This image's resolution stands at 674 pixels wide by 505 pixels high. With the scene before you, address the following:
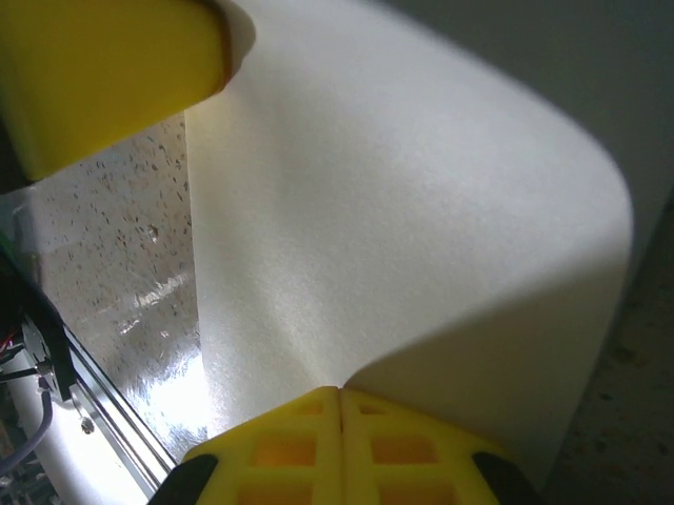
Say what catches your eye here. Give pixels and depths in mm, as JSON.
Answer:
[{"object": "paper", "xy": [421, 210], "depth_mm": 64}]

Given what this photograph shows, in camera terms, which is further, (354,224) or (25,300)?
(25,300)

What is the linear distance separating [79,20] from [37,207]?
0.654 feet

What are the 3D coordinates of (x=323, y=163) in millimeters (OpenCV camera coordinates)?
(-3, -17, 75)

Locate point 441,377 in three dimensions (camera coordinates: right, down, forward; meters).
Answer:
(0.018, 0.021, 0.072)

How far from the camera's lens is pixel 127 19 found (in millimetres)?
64

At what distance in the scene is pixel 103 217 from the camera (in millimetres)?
156

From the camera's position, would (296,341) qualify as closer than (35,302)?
Yes

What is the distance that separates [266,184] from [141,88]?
0.094 feet

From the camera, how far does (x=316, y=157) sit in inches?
2.98

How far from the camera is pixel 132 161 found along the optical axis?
0.13m

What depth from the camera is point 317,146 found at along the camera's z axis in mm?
75

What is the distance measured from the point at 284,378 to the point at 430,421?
45mm

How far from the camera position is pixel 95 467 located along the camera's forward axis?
345 millimetres

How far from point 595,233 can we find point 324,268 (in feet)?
0.16

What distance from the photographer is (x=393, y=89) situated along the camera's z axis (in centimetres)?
6.2

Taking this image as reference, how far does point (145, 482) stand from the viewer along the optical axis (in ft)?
0.80
